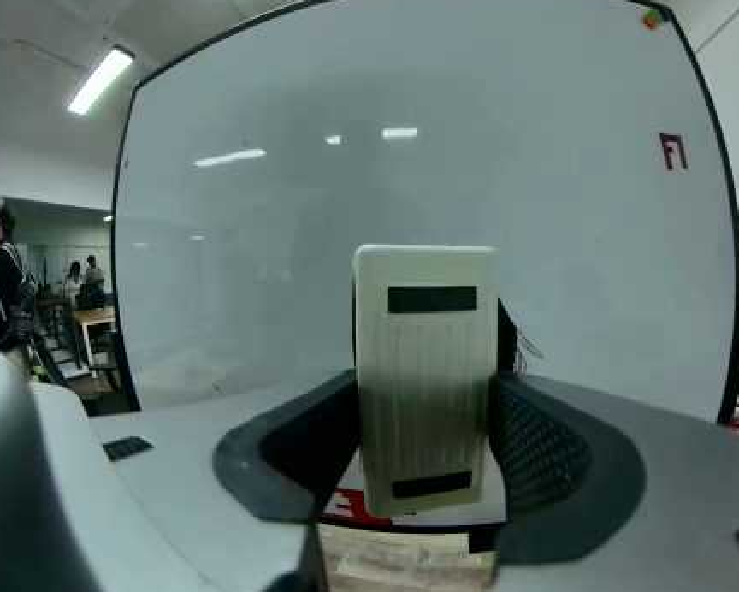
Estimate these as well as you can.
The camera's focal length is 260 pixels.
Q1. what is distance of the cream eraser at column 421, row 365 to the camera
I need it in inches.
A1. about 3.9 in

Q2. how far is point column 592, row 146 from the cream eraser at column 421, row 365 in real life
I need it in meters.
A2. about 0.357 m

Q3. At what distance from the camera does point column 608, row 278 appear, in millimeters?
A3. about 241 mm

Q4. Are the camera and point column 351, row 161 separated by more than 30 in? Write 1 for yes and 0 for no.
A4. 0

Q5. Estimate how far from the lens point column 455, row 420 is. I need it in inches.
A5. about 3.9 in

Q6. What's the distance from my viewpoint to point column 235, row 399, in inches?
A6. about 16.1 in

